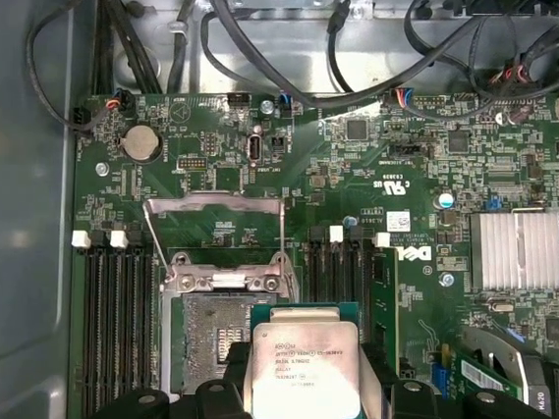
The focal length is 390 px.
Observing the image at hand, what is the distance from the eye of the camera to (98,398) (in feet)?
0.699

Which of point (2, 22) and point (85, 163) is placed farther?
point (85, 163)

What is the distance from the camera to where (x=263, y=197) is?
0.220 m

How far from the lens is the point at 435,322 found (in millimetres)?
215

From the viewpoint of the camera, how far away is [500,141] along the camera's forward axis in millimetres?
222

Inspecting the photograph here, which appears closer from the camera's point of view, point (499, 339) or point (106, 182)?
point (499, 339)

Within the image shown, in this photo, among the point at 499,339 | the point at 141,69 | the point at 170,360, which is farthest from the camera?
the point at 141,69

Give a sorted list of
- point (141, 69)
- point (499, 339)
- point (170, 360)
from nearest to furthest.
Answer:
point (499, 339) < point (170, 360) < point (141, 69)

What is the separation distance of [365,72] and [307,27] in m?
0.046

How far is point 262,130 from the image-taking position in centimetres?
21.6

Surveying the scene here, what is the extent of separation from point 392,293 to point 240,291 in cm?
8.1

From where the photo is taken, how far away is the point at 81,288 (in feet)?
0.712

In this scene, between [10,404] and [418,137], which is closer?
[10,404]

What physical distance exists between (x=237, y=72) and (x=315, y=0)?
0.315 feet

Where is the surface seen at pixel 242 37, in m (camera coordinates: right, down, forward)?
(-0.016, -0.075, 0.168)

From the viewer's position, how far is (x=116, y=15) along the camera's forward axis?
0.770 ft

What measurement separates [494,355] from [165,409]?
137 millimetres

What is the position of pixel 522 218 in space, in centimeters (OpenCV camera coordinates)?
(13.3, 0.5, 21.0)

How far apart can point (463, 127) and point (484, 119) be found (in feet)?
0.044

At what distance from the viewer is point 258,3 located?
152mm

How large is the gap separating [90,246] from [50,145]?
5.7 centimetres

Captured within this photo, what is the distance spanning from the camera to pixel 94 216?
0.221 meters

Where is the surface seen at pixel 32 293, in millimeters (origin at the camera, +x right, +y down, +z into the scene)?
(-121, 41, 191)
